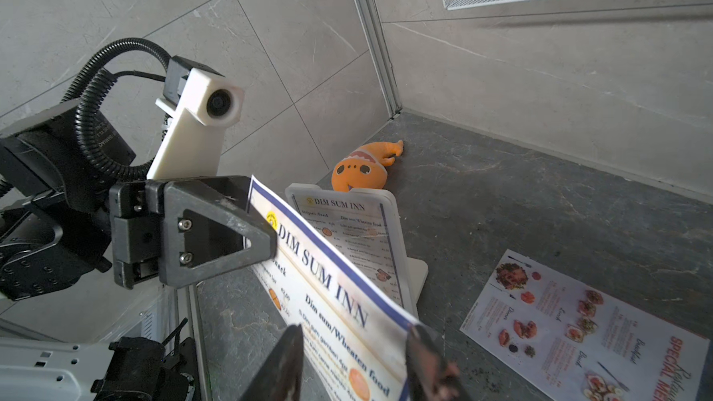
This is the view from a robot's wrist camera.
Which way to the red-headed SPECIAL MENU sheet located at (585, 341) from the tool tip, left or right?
right
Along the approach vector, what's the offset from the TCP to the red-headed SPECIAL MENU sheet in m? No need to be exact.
about 0.14 meters
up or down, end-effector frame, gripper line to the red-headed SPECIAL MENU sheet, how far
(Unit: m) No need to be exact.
0.21 meters down
